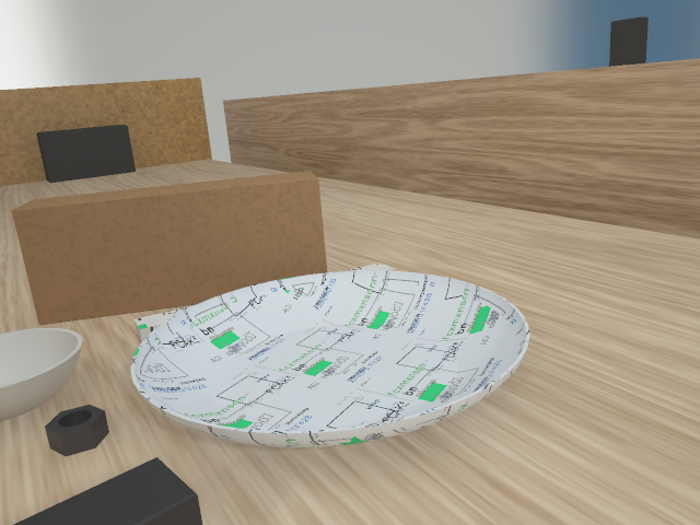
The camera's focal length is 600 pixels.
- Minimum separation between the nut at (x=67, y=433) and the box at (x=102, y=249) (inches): 7.5
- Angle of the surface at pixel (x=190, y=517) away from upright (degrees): 0
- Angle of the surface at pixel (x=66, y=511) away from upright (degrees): 90
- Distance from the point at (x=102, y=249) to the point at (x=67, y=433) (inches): 8.8
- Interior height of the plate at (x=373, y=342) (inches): 1.1
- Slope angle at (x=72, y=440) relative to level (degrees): 90
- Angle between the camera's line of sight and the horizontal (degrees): 16
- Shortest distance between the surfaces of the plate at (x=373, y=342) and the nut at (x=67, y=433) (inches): 0.9
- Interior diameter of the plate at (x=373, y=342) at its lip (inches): 9.0
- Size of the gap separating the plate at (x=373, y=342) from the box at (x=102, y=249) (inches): 2.3
